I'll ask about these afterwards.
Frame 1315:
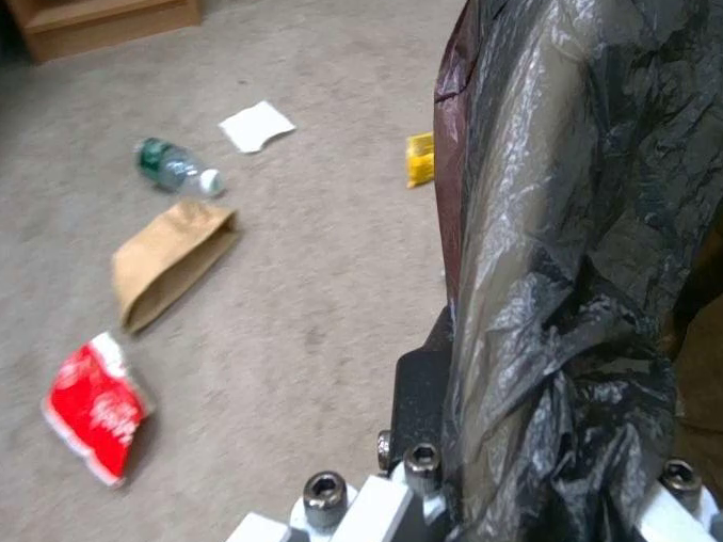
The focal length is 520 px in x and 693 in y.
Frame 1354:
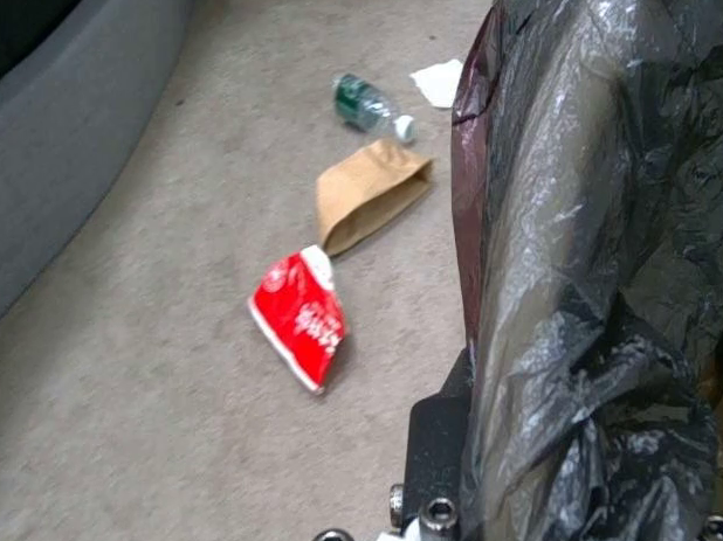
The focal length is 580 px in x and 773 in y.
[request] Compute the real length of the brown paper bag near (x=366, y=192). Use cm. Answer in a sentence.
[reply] The estimated length of the brown paper bag near (x=366, y=192) is 17.5 cm.
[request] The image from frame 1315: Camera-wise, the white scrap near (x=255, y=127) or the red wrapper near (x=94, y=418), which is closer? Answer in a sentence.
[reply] In the depth comparison of the white scrap near (x=255, y=127) and the red wrapper near (x=94, y=418), the closer one is the red wrapper.
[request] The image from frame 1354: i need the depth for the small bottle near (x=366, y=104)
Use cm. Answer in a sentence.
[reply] The depth of the small bottle near (x=366, y=104) is 93.9 cm.
